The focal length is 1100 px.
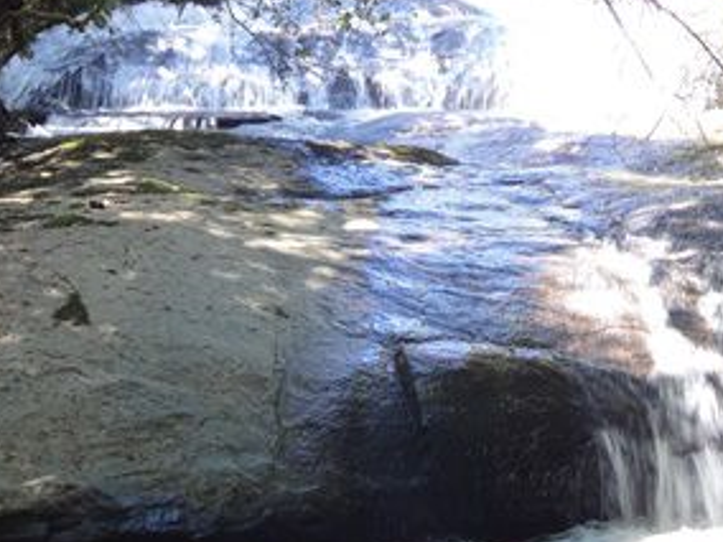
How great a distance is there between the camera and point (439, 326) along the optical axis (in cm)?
457

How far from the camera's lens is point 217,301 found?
447 centimetres

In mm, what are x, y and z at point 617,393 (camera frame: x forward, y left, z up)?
(4411, -1041, -497)

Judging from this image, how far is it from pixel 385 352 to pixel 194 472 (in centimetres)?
95

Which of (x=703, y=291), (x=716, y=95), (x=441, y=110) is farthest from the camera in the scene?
(x=441, y=110)

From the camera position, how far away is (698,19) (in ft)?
33.2

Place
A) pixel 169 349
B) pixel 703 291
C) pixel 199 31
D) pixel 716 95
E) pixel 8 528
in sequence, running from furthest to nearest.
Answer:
pixel 199 31, pixel 716 95, pixel 703 291, pixel 169 349, pixel 8 528

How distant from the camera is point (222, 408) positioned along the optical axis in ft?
13.0

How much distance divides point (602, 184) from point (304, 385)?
3.73m

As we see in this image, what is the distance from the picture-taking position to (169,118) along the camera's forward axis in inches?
416

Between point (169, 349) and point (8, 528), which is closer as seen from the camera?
point (8, 528)

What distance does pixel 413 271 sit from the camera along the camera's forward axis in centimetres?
519

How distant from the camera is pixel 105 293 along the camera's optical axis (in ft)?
14.4

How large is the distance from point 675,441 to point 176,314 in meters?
2.07

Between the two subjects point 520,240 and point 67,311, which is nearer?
point 67,311

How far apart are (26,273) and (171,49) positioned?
30.6 ft

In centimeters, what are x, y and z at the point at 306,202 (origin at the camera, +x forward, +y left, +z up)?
(632, 31, 39)

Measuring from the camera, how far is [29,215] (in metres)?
5.30

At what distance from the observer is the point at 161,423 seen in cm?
384

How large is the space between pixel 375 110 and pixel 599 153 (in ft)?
13.0

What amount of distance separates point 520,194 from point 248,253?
8.66ft

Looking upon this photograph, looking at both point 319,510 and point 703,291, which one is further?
point 703,291

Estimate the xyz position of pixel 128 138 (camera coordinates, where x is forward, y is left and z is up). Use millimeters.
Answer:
(7719, 1614, 912)
